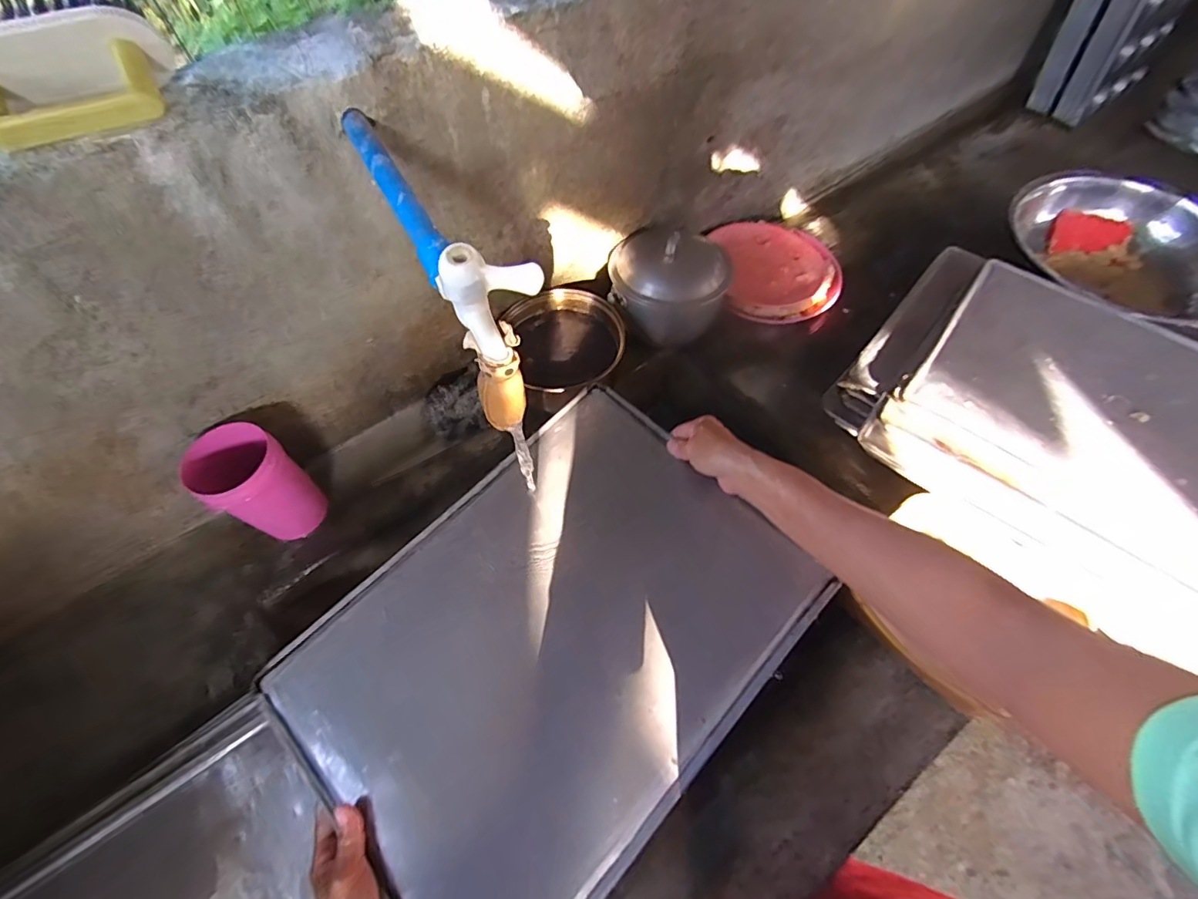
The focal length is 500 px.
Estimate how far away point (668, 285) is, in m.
0.67
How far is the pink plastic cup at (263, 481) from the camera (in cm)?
57.1
